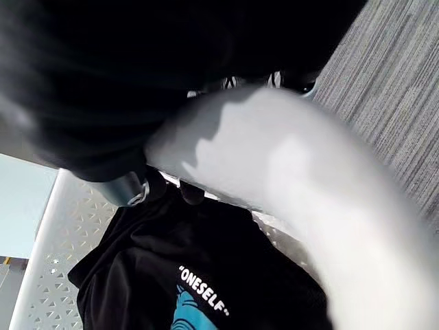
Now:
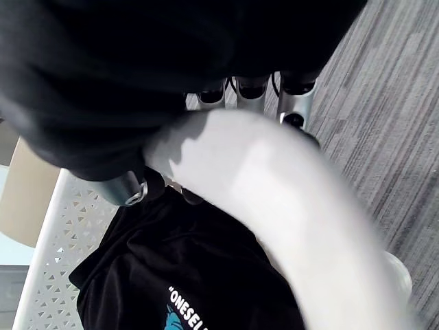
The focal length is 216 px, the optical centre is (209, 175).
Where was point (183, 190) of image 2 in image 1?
on the gripper
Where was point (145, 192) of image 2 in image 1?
on the gripper
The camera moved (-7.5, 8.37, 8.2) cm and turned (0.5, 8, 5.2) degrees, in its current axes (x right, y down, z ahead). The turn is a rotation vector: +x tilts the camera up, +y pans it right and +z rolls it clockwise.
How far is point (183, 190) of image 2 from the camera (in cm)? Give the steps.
Match in image 1: it moves with the camera, so can't triangulate
Depth by eye ~ 10.3 cm
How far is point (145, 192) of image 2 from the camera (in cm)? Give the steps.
Match in image 1: it moves with the camera, so can't triangulate
Depth by eye ~ 9.6 cm
